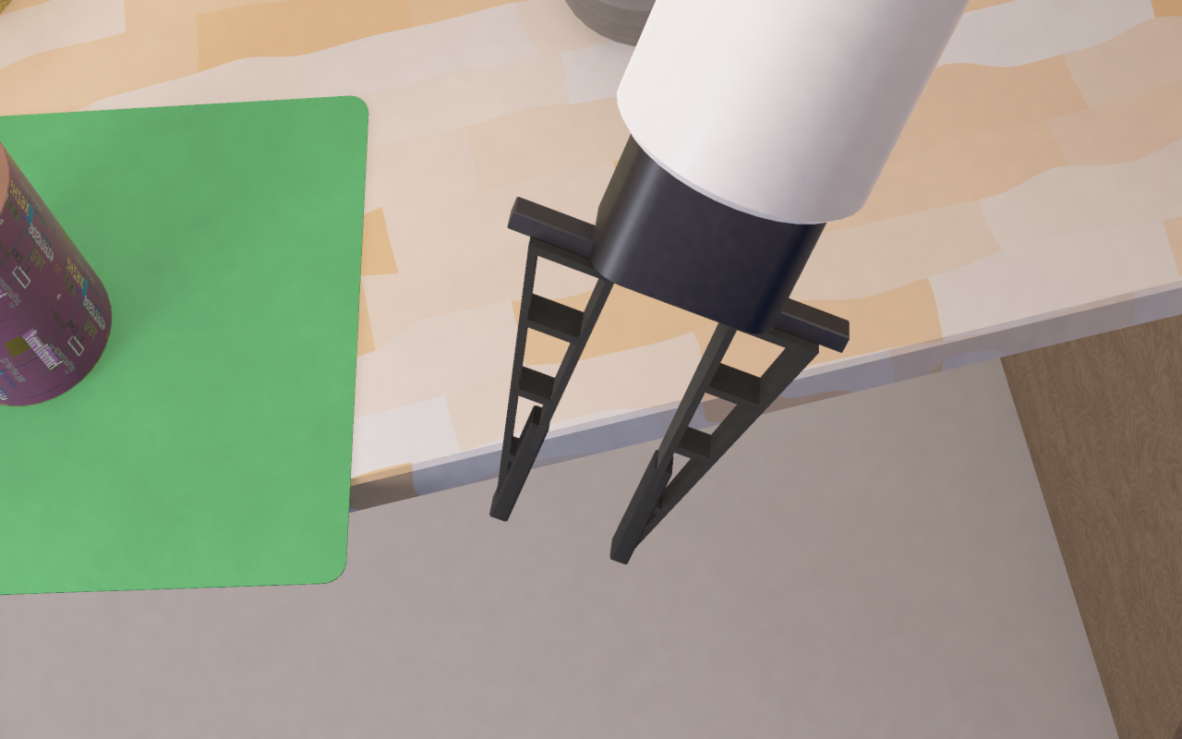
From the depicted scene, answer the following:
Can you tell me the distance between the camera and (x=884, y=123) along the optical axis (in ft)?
1.910

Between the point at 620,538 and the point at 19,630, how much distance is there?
1223 millimetres

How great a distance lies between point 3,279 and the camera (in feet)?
2.595

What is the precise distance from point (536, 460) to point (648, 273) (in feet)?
0.843

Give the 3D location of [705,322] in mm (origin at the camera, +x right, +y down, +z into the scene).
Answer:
(43, -18, 855)

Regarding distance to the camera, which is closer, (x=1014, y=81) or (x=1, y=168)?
(x=1, y=168)

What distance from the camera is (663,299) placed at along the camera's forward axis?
61.9 centimetres

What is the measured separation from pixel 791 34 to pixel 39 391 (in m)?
0.407

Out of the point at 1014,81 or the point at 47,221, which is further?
the point at 1014,81

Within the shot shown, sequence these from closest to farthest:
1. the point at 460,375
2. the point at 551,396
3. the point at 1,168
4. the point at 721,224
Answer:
the point at 721,224
the point at 551,396
the point at 1,168
the point at 460,375

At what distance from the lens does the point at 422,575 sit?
178.5 centimetres

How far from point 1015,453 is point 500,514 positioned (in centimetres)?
114.0

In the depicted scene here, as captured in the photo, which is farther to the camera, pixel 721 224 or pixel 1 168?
pixel 1 168

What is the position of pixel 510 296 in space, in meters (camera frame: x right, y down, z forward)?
(-0.031, -0.028, 0.869)

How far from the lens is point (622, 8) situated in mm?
878

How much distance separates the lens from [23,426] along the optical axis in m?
0.870

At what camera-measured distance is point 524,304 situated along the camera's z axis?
0.641m

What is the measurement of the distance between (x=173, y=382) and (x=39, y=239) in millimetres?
91

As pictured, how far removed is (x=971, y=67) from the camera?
2.903ft

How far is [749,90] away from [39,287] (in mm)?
342

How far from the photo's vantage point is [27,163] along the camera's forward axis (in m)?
0.918

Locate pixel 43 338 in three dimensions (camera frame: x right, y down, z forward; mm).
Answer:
(-201, -11, 833)

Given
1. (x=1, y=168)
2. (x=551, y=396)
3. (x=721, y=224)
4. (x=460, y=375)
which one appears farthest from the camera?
(x=460, y=375)
